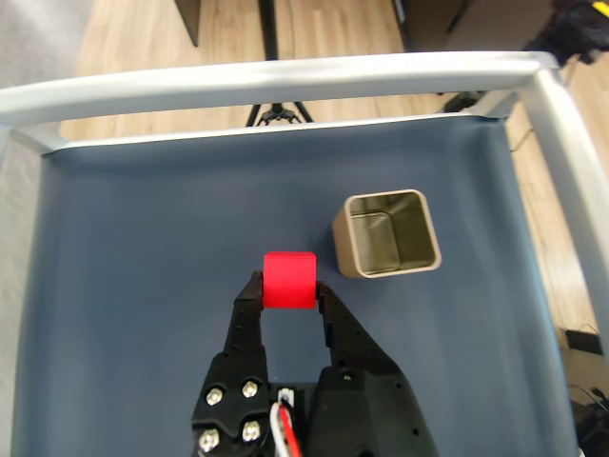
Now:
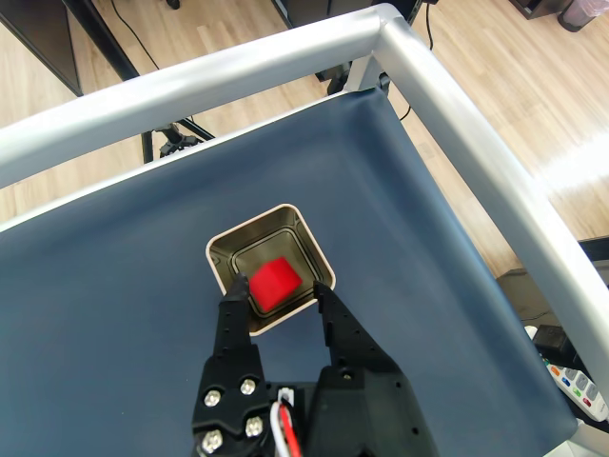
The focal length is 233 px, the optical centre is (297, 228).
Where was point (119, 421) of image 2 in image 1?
[230, 295]
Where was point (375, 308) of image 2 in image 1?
[456, 291]
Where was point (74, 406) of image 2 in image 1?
[200, 273]
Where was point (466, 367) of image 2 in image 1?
[520, 369]
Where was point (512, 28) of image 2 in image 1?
out of view
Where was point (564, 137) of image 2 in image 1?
out of view
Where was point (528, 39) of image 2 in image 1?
out of view
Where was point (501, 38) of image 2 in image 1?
out of view
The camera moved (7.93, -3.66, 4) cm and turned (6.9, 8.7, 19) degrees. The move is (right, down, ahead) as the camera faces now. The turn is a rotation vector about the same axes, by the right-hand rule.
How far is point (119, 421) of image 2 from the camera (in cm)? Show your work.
In image 1: (230, 295)
Lens distortion: small
Without the rotation = (230, 295) rotated by (-6.9, -8.7, -19) degrees = (220, 357)
Disparity in x = 220 - 119 = 101 px
Pixels from centre = 220 - 297 = -77 px
Depth = (focal length * move right - pixels from centre * move ahead) / disparity = (233 * 7.93 - (-77) * 4) / 101 = (1847.69 - (-308)) / 101 = 2155.69 / 101 = 21.3 cm
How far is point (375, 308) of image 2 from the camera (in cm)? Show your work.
In image 1: (456, 291)
Lens distortion: small
Without the rotation = (456, 291) rotated by (-6.9, -8.7, -19) degrees = (427, 267)
Disparity in x = 427 - 375 = 52 px
Pixels from centre = 427 - 297 = 130 px
Depth = (focal length * move right - pixels from centre * move ahead) / disparity = (233 * 7.93 - 130 * 4) / 52 = (1847.69 - 520) / 52 = 1327.69 / 52 = 25.5 cm
